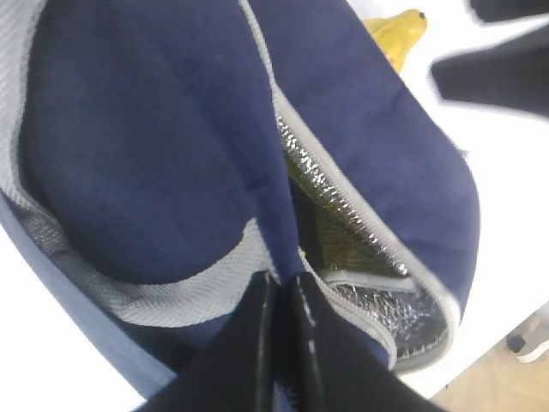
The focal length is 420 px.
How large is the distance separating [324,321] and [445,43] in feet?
1.383

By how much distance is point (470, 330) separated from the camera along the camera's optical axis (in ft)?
1.307

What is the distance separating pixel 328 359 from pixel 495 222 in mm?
413

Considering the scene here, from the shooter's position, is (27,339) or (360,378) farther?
(27,339)

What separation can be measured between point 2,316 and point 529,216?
1.576 feet

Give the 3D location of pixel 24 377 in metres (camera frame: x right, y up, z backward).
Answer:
(-0.164, -0.121, -0.278)

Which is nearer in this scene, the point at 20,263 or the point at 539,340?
the point at 20,263

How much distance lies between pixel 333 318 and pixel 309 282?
1.8 cm

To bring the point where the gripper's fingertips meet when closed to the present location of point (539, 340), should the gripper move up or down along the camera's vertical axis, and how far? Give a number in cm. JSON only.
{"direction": "down", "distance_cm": 39.8}

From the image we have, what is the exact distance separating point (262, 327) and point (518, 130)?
47.2 centimetres

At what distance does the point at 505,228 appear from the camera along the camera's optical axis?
1.420ft

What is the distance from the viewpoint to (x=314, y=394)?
0.067 m

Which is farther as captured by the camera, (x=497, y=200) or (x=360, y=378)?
(x=497, y=200)

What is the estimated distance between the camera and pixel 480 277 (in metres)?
0.412

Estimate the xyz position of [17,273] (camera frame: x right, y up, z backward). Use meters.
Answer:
(-0.173, -0.055, -0.286)

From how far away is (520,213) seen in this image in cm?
44.3

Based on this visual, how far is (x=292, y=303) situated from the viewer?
0.338 ft

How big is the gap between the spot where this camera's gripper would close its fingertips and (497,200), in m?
0.389

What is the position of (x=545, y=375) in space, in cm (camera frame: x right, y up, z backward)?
(83.1, -56.2, -129.8)

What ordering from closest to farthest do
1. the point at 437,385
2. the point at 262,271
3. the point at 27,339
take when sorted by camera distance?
the point at 262,271, the point at 27,339, the point at 437,385

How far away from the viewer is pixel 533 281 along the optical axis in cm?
43.2

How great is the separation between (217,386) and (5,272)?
0.910 ft

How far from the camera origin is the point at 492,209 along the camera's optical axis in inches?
16.98

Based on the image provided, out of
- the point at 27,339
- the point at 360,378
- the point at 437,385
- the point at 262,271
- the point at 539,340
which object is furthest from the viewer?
the point at 539,340

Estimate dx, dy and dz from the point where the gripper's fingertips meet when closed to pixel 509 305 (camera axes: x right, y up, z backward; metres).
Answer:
(0.227, -0.076, -0.297)

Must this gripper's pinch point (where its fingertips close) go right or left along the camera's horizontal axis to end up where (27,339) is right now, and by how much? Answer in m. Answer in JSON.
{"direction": "left", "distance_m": 0.166}

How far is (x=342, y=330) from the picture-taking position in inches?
3.40
